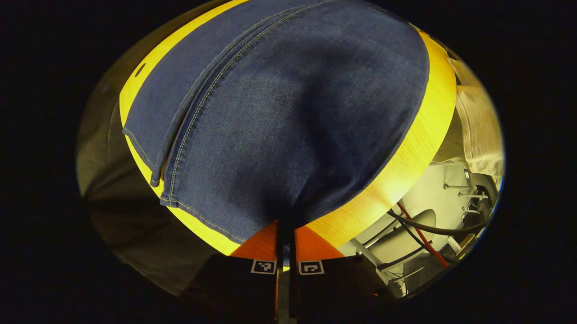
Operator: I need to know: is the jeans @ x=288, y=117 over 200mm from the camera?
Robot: Nope
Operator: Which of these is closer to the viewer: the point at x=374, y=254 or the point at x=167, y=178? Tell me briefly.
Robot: Looks like the point at x=167, y=178.
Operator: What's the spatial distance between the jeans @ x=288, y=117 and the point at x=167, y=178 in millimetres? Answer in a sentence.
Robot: The distance is about 145mm.
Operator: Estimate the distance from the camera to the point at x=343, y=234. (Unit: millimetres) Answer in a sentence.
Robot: I'd say 120mm.
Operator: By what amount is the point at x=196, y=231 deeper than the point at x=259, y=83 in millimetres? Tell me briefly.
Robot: Looks like 53mm.
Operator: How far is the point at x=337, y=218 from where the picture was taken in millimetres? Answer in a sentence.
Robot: It's roughly 116mm from the lens.
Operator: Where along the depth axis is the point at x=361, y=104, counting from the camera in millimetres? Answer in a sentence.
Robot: The depth is 88mm.
